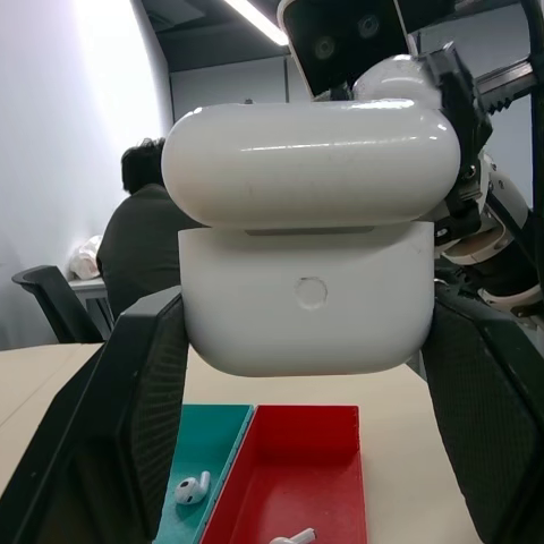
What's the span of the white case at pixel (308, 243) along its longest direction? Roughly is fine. Approximately 5cm
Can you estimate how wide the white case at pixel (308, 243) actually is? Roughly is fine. Approximately 3cm
